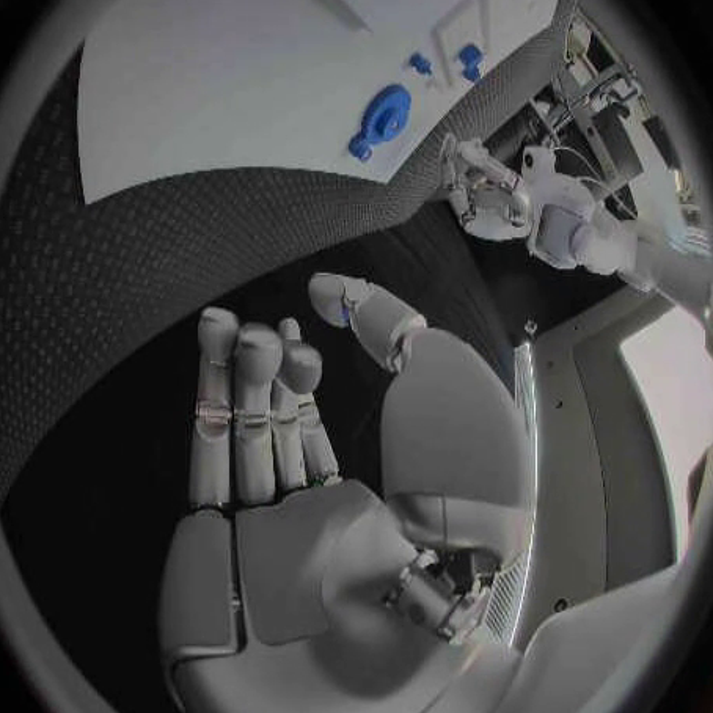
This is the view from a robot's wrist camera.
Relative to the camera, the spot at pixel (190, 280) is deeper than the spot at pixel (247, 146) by 6 cm.
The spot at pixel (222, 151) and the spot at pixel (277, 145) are 4 cm apart.
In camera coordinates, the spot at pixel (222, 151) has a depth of 9 cm.
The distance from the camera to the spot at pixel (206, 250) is 16 cm.
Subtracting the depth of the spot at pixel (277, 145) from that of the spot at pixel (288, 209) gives 9 cm.
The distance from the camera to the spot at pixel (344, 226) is 34 cm.
